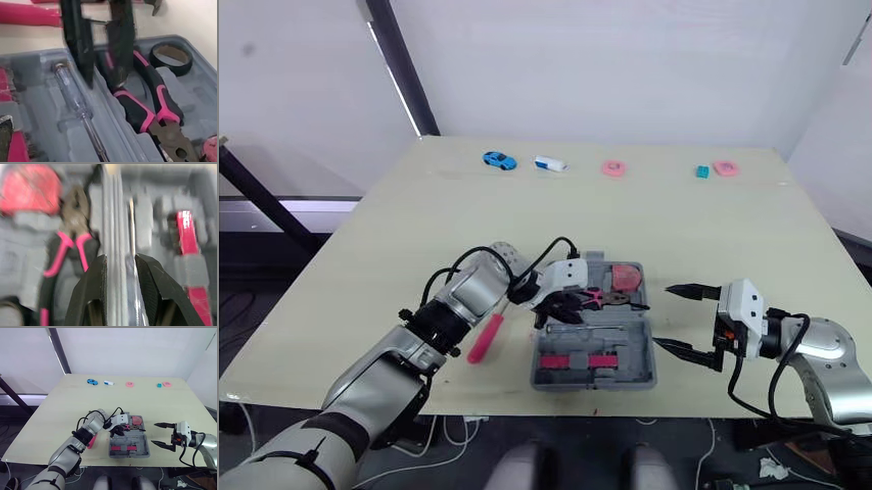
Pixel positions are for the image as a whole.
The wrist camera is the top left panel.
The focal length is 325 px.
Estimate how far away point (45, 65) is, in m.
0.298
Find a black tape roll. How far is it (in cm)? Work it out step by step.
Position in the image: (170, 55)
Edges: (151, 48), (191, 66)
Span in the image = sqrt((191 - 151)^2 + (66 - 48)^2) = 44 px
Physical span: about 4.4 cm
Distance = focal length * physical span / span in the image = 325 * 4.4 / 44 = 32.5 cm
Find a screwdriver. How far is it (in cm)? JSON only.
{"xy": [80, 111], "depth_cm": 26.6}
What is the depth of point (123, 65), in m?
0.248
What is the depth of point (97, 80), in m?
0.285
